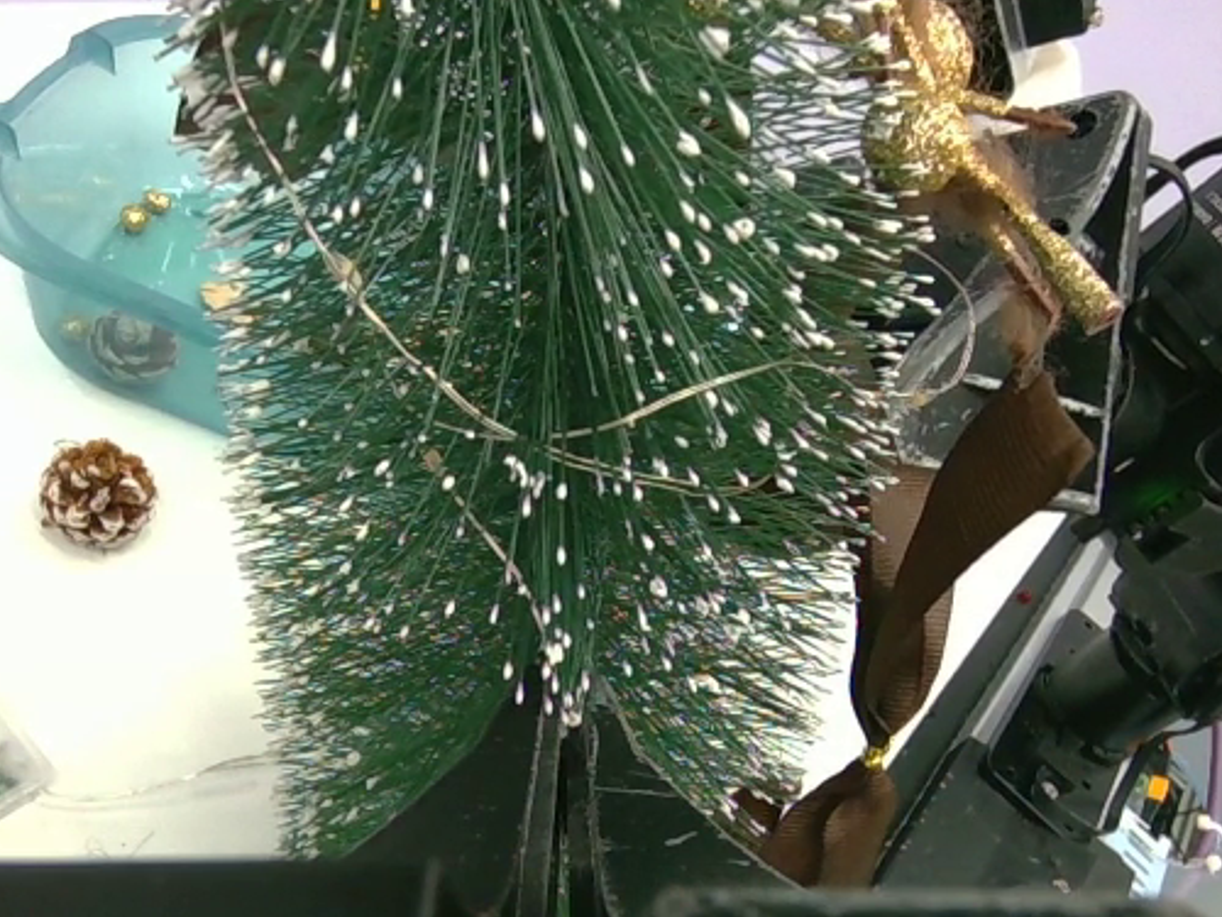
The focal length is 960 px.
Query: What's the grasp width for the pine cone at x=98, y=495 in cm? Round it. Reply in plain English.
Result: A grasp on the pine cone at x=98, y=495 requires a jaw opening of about 4 centimetres.
